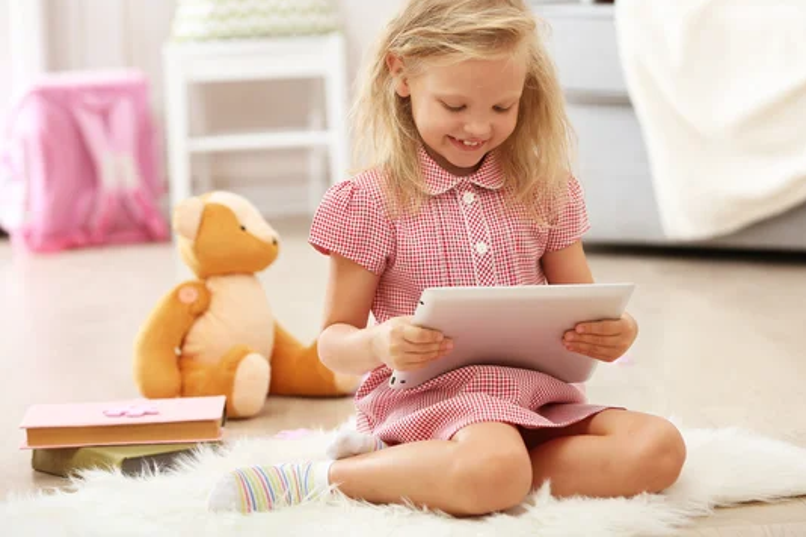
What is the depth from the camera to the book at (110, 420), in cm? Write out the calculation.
Opposite edges: (20, 426), (223, 418)
Actual span parallel to the image plane ≈ 24.1 cm
Span in the image = sqrt((223 - 20)^2 + (426 - 418)^2) = 203 px
Focal length ≈ 1970 px
Distance = focal length * actual span / span in the image = 1970 * 24.1 / 203 = 233.9 cm
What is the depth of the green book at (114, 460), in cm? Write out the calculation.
Opposite edges: (31, 458), (193, 450)
Actual span parallel to the image plane ≈ 18.9 cm
Span in the image = sqrt((193 - 31)^2 + (458 - 450)^2) = 162 px
Distance = focal length * actual span / span in the image = 1970 * 18.9 / 162 = 229.8 cm
